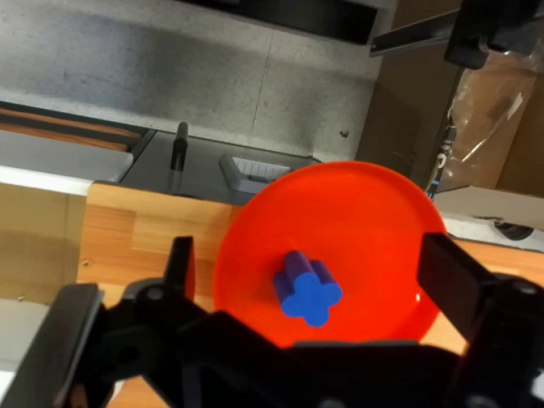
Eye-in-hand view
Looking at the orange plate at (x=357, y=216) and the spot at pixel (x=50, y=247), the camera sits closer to the orange plate at (x=357, y=216).
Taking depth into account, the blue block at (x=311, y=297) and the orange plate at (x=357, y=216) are 76 mm apart.
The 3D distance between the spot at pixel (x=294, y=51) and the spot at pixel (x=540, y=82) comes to 513 mm.
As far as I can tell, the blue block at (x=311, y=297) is 293 mm from the camera.
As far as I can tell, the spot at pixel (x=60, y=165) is 368 mm from the camera.
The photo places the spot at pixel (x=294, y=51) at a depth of 898 mm.
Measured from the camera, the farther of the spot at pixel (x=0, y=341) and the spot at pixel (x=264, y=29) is the spot at pixel (x=264, y=29).
